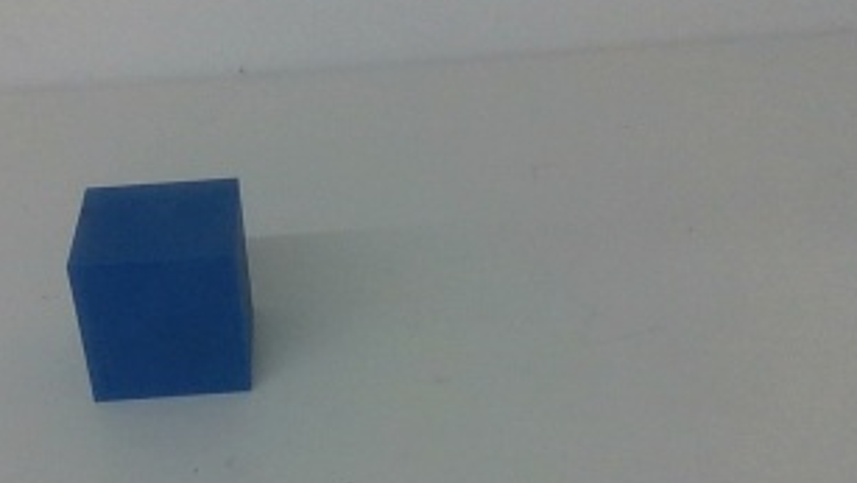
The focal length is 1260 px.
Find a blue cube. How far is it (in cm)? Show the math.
Location: (157, 258)
Edges: (151, 186), (167, 395)
Span in the image = √((167 - 151)² + (395 - 186)²) = 210 px
True span ≈ 6.7 cm
Distance from the camera = focal length · true span / span in the image = 1260 · 6.7 / 210 = 40.2 cm
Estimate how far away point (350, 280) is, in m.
0.453
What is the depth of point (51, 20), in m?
0.592
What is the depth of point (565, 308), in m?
0.427
